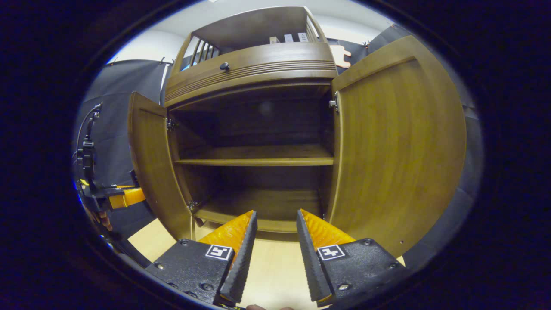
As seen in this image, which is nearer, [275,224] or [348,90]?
[348,90]

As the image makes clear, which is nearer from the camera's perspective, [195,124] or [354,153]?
[354,153]

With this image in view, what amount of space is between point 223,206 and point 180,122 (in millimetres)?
458

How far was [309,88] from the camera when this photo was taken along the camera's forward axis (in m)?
0.31

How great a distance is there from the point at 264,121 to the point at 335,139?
1.226ft

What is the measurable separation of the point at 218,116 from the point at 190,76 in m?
0.32

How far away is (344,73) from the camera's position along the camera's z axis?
191mm

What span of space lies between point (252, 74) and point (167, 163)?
0.43 meters

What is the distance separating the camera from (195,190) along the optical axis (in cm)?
53.1

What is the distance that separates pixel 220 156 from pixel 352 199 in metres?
0.42

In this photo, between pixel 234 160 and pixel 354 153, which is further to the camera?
pixel 234 160

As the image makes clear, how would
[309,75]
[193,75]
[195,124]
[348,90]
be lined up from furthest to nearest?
[195,124] > [193,75] > [309,75] > [348,90]

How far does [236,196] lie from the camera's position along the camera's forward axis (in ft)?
2.22

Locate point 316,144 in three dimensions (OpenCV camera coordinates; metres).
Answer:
(0.164, -0.063, 0.542)

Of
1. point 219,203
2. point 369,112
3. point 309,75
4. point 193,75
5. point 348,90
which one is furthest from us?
point 219,203

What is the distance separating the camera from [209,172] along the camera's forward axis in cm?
64.7

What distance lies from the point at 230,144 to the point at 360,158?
1.938ft

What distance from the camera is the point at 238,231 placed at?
0.10 m

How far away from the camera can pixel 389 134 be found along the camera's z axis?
0.405 feet

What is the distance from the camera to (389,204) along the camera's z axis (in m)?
0.12

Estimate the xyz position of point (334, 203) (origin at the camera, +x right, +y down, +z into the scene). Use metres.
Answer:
(0.157, 0.139, 0.328)

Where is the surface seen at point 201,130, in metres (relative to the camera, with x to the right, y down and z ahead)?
(-0.334, -0.142, 0.543)

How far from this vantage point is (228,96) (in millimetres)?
344
